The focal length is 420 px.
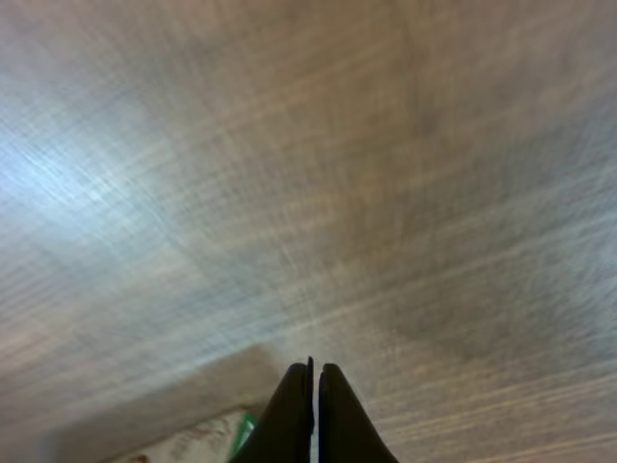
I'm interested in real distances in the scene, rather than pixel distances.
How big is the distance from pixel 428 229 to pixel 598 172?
0.042 meters

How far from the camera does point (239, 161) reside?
10.8cm

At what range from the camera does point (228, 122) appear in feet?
0.344

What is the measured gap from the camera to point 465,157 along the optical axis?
101 mm

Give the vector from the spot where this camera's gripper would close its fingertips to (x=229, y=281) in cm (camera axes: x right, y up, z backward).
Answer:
(-2.4, 2.0, -2.5)

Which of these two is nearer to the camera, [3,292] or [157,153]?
[157,153]

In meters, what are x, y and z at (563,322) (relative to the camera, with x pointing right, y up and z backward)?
(0.070, -0.025, -0.113)

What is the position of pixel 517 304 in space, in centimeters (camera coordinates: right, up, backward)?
(5.7, -2.0, -11.3)

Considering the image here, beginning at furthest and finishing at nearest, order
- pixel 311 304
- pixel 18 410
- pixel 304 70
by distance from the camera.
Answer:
pixel 18 410, pixel 311 304, pixel 304 70

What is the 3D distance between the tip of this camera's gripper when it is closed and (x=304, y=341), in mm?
29

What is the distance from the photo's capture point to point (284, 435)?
6.2cm

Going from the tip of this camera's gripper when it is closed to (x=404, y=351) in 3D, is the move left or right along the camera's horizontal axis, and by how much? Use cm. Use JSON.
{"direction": "right", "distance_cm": 2.7}

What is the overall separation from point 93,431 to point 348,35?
151 mm

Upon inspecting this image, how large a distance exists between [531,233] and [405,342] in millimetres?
45

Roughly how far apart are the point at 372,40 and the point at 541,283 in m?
0.076

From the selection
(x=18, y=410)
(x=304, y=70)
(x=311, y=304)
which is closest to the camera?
(x=304, y=70)

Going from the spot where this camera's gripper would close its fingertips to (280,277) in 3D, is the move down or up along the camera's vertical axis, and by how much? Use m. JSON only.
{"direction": "up", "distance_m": 0.022}

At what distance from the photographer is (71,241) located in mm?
121

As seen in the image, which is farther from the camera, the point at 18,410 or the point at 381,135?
the point at 18,410

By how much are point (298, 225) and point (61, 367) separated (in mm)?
94

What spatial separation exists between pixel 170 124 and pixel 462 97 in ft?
0.236

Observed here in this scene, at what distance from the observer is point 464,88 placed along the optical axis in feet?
0.316

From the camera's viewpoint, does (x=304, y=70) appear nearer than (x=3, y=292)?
Yes

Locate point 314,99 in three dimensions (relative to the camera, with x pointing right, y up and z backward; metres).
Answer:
(0.001, 0.032, -0.101)

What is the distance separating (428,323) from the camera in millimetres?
117

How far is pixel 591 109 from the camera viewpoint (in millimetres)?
95

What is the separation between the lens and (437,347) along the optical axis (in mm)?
120
